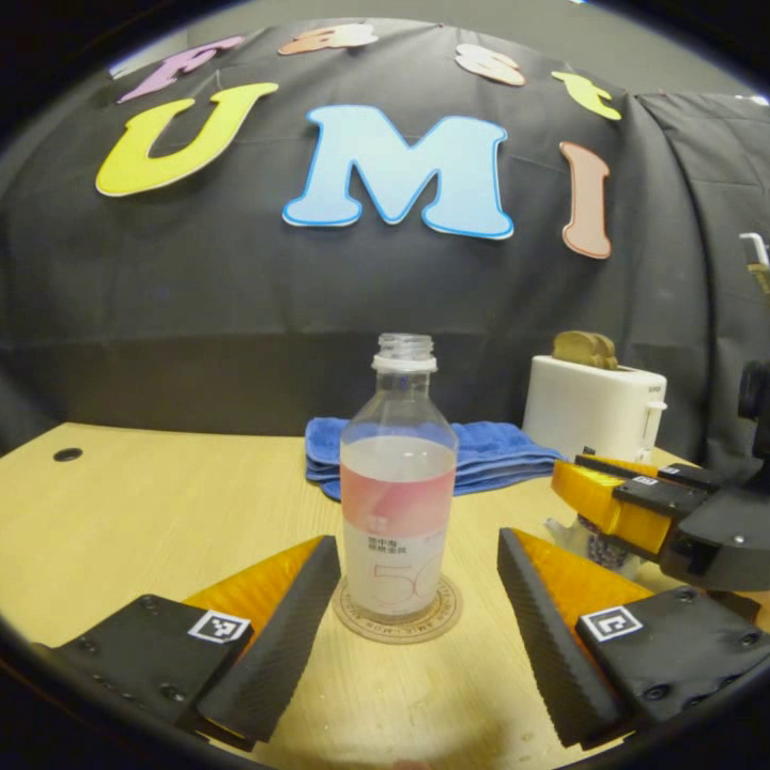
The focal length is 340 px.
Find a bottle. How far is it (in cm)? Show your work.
Pixel: (397, 442)
Opposite edges: (340, 478), (453, 478)
Apparent size = 453 - 340 = 113 px
True size: about 5.4 cm
Distance = focal length * true size / apparent size = 340 * 5.4 / 113 = 16.2 cm
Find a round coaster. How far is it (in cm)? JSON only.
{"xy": [426, 627], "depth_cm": 17.9}
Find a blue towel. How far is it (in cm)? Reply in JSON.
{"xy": [502, 458], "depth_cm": 43.1}
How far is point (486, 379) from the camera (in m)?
0.557
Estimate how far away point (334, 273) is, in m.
0.474
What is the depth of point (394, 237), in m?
0.477
